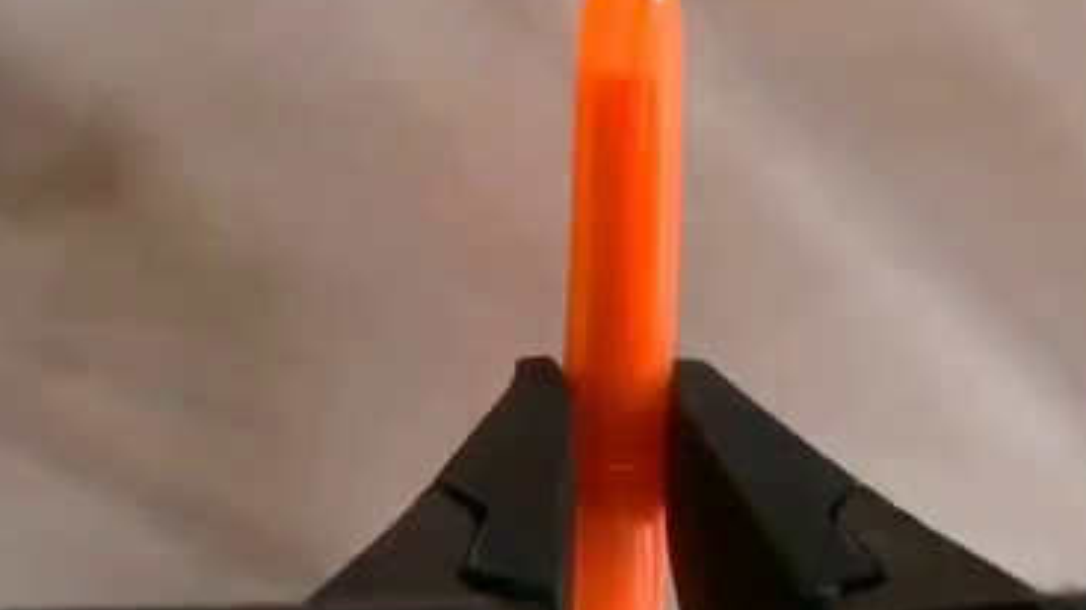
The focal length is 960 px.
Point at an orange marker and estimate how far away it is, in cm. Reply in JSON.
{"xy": [622, 265], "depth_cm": 9.4}
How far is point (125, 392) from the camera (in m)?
0.118
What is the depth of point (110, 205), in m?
0.114
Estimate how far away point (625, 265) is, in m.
0.094
